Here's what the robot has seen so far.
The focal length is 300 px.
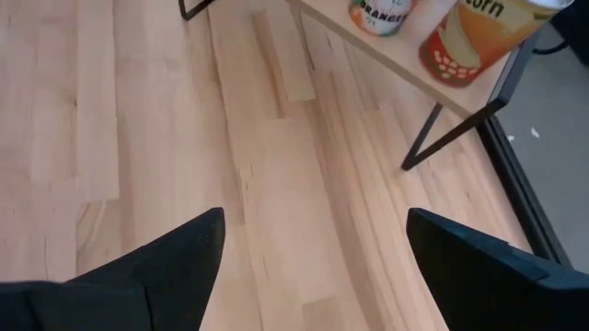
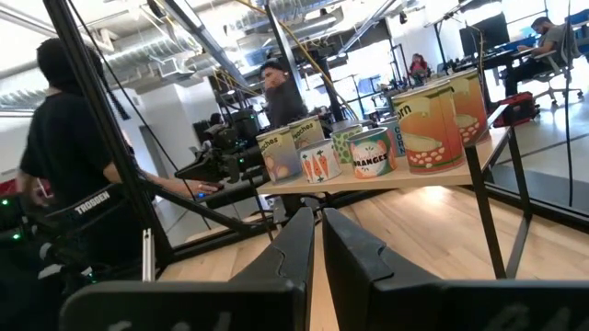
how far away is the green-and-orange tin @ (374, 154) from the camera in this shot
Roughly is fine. 0.41 m.
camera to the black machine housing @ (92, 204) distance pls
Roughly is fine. 0.84 m.
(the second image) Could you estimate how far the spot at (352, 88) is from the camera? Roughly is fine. 4.68 m.
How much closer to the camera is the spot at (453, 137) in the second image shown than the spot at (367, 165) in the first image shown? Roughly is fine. 0.08 m.
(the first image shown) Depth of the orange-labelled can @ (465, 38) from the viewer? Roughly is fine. 0.26 m.
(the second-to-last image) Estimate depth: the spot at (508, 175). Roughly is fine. 0.44 m.
